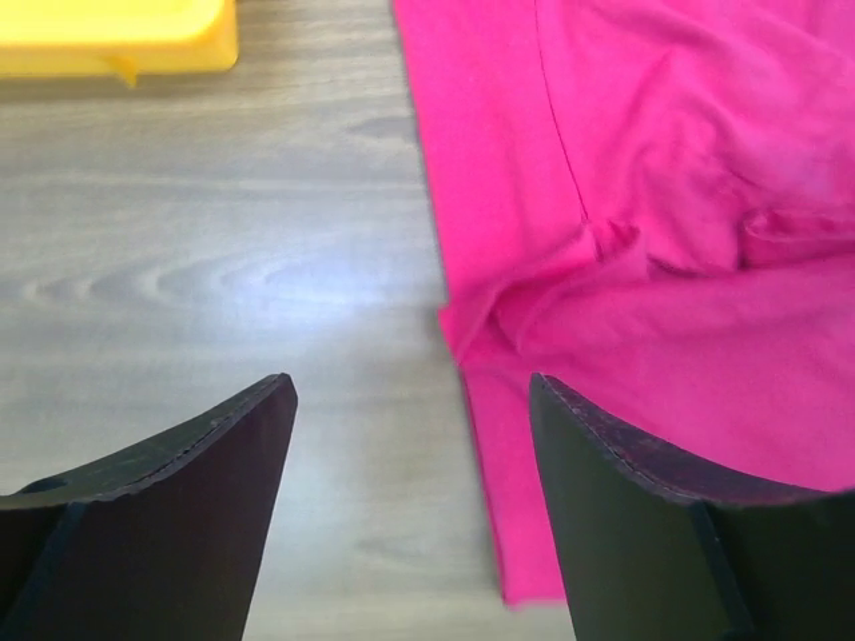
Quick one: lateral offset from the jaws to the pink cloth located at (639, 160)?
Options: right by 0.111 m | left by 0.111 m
right by 0.111 m
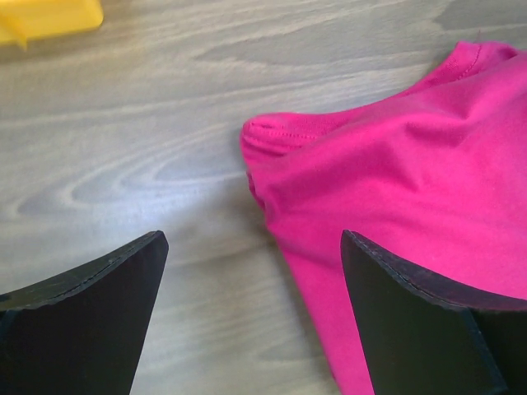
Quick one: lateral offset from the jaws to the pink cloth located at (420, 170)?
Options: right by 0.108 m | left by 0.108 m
right by 0.108 m
